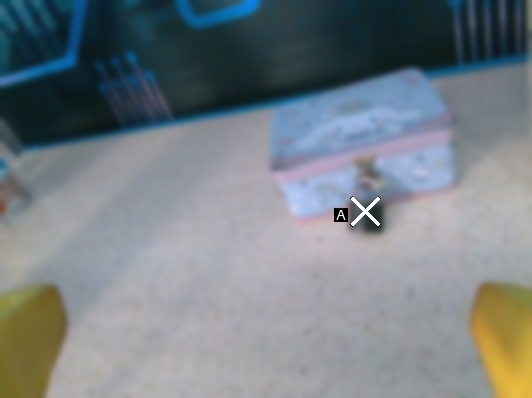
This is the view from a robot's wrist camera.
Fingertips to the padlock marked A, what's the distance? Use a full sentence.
The straight-line distance between the gripper tips and the padlock marked A is 11.9 in.
